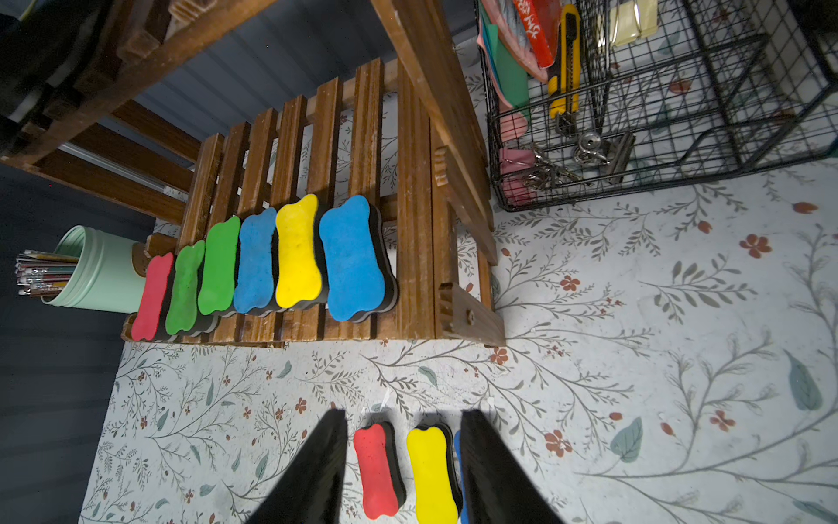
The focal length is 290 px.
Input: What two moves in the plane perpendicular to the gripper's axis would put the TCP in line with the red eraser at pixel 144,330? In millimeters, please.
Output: left: 224 mm, down: 77 mm
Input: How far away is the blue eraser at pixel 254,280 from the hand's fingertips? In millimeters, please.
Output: 162 mm
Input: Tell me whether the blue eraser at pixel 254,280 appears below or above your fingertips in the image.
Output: above
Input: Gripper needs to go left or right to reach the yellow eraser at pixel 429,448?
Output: right
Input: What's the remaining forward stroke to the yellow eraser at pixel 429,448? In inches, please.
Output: 4 in
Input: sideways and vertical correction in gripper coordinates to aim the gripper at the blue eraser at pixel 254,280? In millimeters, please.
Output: left: 109 mm, down: 20 mm
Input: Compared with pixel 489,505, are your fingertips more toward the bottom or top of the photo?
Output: top
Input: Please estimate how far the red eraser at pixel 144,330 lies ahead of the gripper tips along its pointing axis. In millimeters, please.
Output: 134 mm
